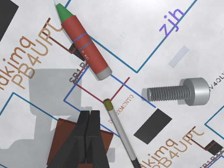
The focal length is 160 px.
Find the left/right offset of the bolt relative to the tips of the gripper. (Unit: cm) Looks like 10.3 centimeters right.
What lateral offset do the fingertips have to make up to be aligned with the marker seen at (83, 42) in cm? From here, 0.7 centimeters left.
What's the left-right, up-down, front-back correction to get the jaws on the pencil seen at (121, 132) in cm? Travel 3.3 centimeters right, 3.8 centimeters down and 3.6 centimeters forward.
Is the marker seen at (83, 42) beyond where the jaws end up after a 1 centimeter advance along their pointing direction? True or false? true
